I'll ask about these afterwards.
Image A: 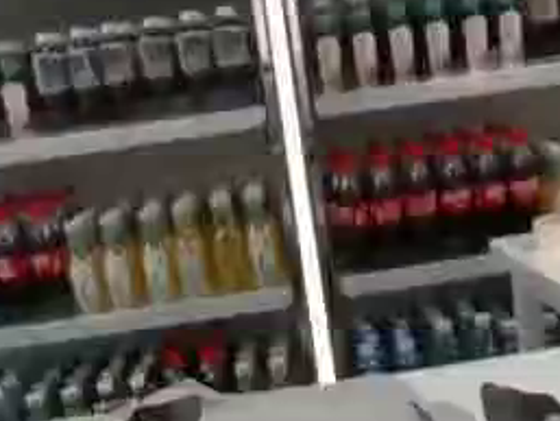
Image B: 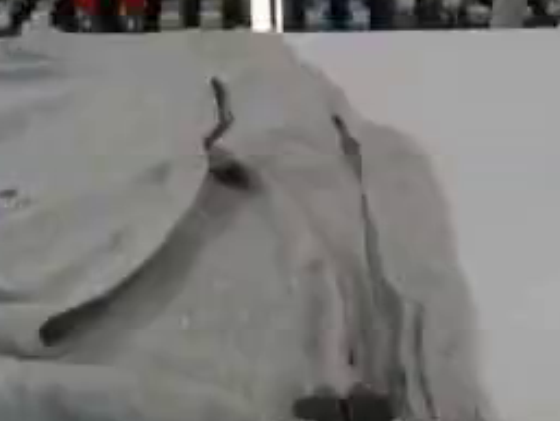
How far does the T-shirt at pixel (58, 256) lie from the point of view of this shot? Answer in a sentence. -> Measured from the camera, the T-shirt at pixel (58, 256) is 0.30 m away.
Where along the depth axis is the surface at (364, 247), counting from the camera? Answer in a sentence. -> From where the picture was taken, the surface at (364, 247) is about 0.31 m away.
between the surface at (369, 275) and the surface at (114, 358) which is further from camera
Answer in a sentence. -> In this photo, of the surface at (369, 275) and the surface at (114, 358), the more distant one is the surface at (369, 275).
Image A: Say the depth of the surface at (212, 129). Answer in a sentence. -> From where the picture was taken, the surface at (212, 129) is about 1.43 m away.
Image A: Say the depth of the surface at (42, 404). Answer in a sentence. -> From where the picture was taken, the surface at (42, 404) is about 1.47 m away.
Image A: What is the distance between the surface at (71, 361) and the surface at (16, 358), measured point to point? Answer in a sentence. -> Going straight from the surface at (71, 361) to the surface at (16, 358) covers 0.12 m.
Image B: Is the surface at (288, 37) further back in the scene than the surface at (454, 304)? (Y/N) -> Y.
